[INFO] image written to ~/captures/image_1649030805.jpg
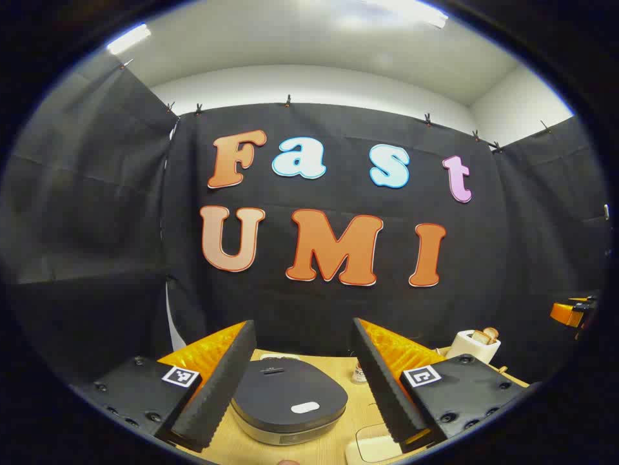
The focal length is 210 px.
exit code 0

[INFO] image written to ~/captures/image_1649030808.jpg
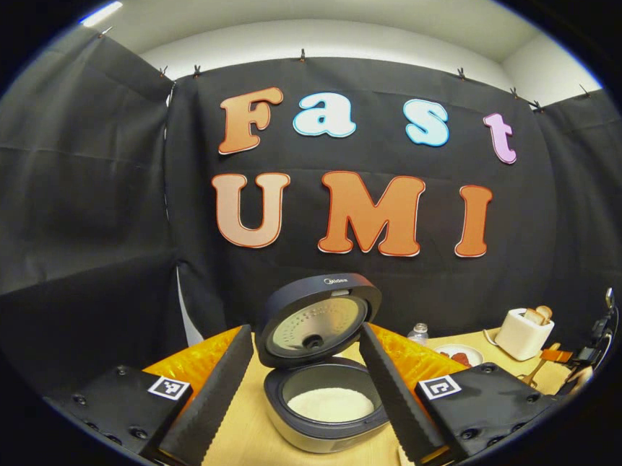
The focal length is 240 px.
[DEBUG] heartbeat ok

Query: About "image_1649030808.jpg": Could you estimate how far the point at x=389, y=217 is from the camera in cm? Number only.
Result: 76.1
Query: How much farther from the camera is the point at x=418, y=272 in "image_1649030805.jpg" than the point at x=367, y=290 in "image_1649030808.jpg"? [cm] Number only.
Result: 42.3
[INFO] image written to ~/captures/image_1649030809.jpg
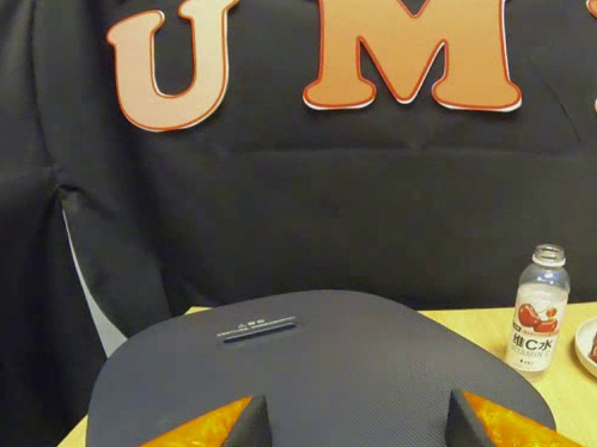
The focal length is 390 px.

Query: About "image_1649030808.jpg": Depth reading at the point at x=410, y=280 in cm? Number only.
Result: 77.6
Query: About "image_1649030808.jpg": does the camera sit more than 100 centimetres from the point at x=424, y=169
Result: no
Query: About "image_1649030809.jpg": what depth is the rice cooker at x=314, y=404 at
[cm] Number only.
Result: 16.6
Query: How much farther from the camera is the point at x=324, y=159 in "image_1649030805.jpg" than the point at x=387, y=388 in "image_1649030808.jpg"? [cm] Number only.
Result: 74.9
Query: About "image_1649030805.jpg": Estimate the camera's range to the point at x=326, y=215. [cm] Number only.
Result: 79.7
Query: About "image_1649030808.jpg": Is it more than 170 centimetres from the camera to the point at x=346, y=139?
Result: no
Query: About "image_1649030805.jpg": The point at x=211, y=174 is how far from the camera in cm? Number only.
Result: 83.5
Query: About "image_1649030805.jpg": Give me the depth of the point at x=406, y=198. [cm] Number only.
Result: 80.6
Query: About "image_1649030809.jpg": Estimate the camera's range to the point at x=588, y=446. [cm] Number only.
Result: 24.9
